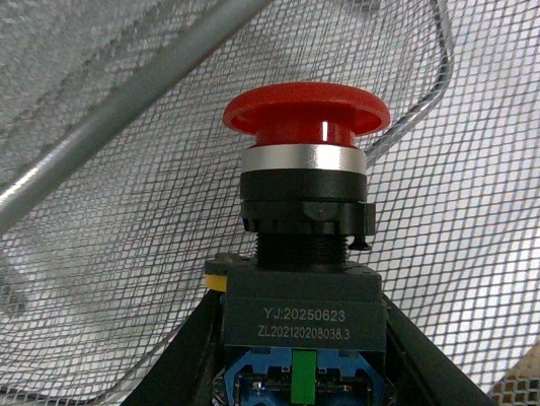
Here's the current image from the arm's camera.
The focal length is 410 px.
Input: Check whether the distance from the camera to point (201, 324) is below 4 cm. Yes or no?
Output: No.
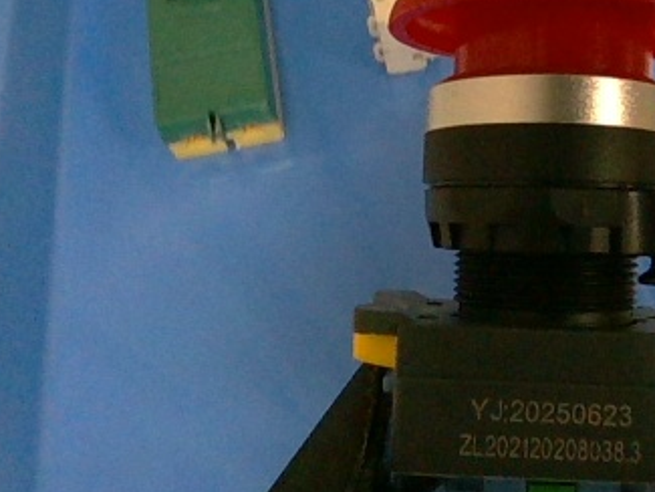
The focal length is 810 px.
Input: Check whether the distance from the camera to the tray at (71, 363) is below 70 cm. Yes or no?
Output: Yes.
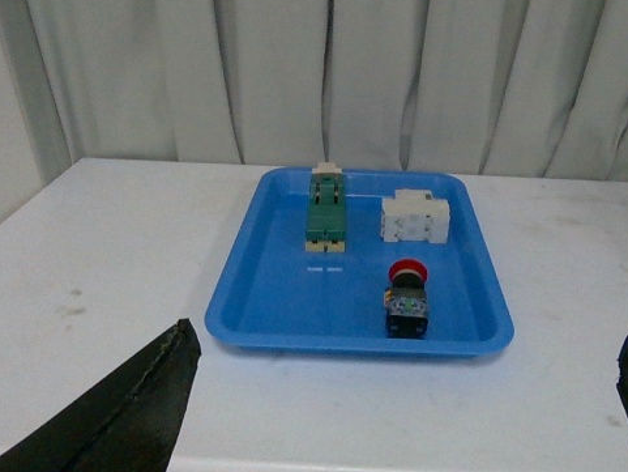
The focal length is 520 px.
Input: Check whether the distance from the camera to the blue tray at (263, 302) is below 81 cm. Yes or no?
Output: Yes.
